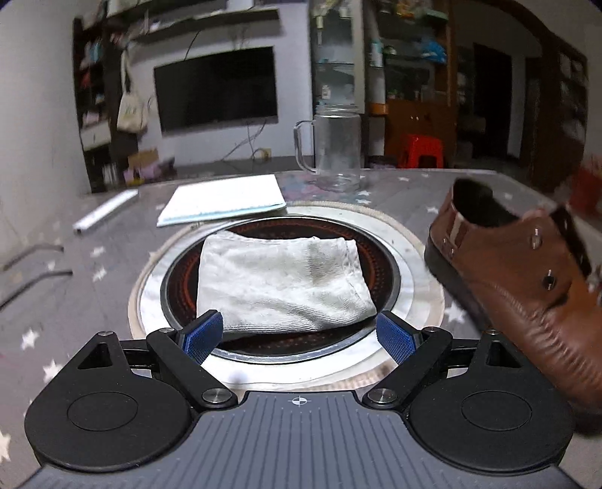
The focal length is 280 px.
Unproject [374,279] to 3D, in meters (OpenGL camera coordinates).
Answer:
(0.067, -0.029, -0.247)

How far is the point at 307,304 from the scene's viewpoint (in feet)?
0.674

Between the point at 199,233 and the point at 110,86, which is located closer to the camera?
the point at 199,233

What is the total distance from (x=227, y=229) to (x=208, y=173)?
5.937 feet

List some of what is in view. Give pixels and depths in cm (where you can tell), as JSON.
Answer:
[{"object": "white notebook", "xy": [222, 199], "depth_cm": 42.1}, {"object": "clear glass mug", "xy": [335, 147]}, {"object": "round hob", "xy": [413, 279], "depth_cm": 24.1}, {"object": "folded white cloth", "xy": [281, 279], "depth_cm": 23.8}, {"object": "brown leather shoe", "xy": [519, 279], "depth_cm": 13.8}]

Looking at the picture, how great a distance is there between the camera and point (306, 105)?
2.061m

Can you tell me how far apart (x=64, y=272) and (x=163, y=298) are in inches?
6.69

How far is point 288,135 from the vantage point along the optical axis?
85.83 inches

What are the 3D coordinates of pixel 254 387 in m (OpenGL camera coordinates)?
(-0.027, -0.085, -0.153)

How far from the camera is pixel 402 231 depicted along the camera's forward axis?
31.9 centimetres

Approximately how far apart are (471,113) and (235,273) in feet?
14.441

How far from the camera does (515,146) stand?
331.4 centimetres

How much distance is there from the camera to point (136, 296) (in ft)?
0.750

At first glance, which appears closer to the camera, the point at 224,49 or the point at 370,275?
the point at 370,275

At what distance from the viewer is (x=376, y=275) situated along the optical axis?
0.830 feet

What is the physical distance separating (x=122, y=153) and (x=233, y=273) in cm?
239.8

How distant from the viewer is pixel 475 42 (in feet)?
8.933

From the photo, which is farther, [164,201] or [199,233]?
[164,201]
